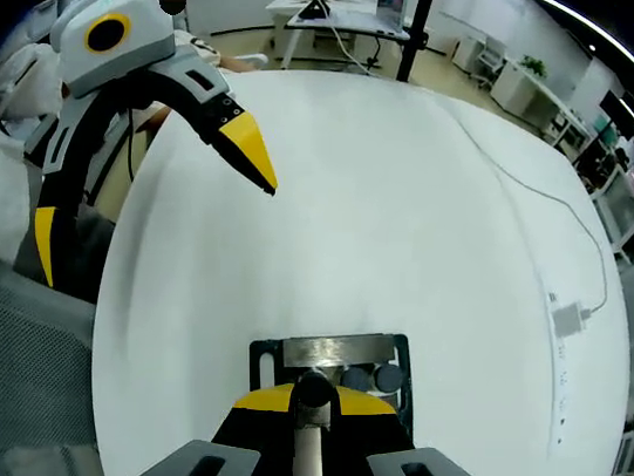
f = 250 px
Question: Give the depth of point column 502, row 366 relative to the camera.
Answer: That's 19 centimeters.

Question: Which one is closer up, point column 482, row 395 or point column 122, row 187?
Answer: Point column 482, row 395.

Question: How far is point column 245, row 331 from me, looking through this camera?
Answer: Maybe 19 centimeters.

